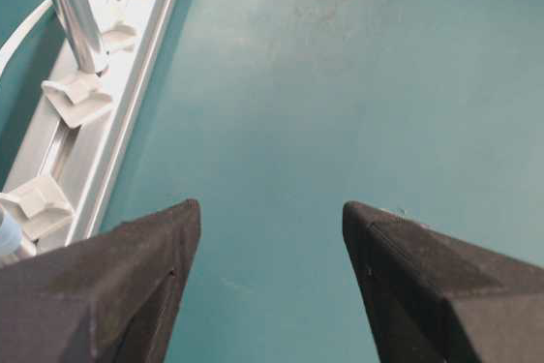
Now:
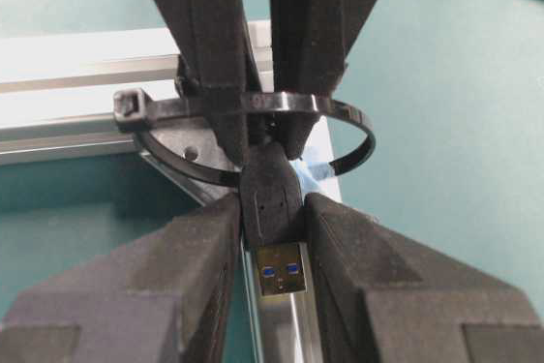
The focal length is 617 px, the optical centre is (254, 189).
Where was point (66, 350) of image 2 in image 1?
on the gripper
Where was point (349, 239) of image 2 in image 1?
on the gripper
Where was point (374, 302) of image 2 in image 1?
on the gripper
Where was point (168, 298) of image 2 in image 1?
on the gripper
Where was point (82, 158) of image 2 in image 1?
out of view
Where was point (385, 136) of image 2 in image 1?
out of view
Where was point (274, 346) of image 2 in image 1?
out of view
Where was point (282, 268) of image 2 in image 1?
out of view
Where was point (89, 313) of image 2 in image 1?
on the gripper
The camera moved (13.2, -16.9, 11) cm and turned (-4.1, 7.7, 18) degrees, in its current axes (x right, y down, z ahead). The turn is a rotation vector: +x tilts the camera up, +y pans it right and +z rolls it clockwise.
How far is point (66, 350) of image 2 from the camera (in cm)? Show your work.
Same point in image 1: it moves with the camera, so can't triangulate
Estimated depth ~ 6.5 cm
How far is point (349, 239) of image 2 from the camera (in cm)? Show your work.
Same point in image 1: it moves with the camera, so can't triangulate
Estimated depth ~ 10.5 cm
